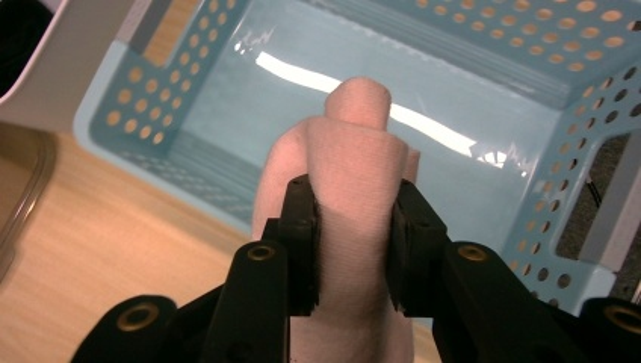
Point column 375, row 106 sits 3.7 inches from the camera.
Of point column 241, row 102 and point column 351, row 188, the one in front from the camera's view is point column 351, row 188.
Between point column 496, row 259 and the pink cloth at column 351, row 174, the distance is 1.5 inches.
